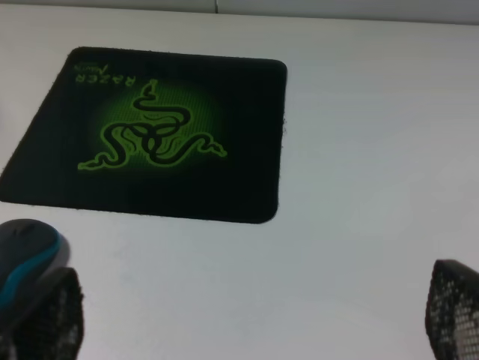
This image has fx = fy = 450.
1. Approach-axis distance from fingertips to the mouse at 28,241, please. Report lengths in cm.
Around 24.0 cm.
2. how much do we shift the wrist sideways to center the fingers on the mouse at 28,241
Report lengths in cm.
Left: 17.2 cm.
